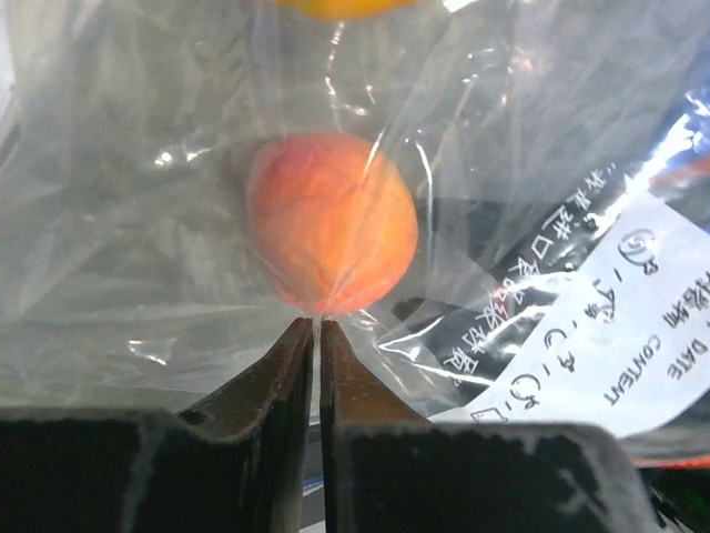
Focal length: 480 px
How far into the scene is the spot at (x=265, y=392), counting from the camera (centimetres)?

8.6 cm

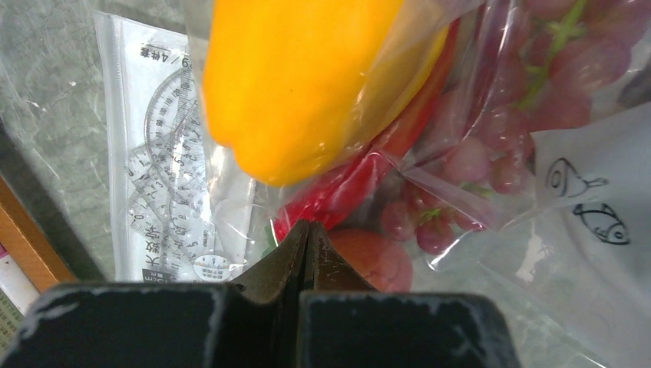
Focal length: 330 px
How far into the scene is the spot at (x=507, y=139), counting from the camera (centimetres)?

15.2 cm

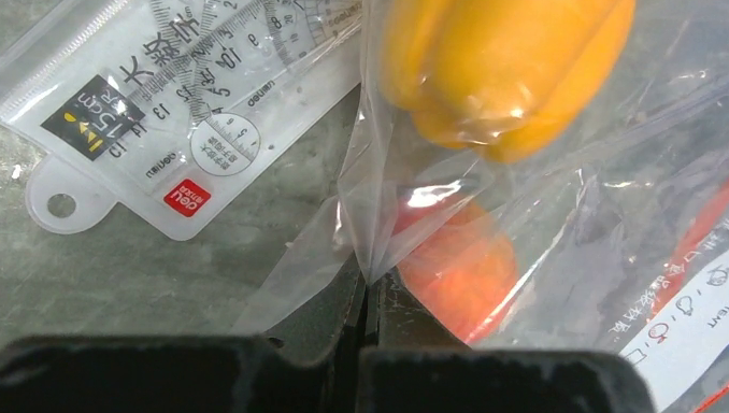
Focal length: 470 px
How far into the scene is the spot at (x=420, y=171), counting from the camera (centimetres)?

17.2 cm

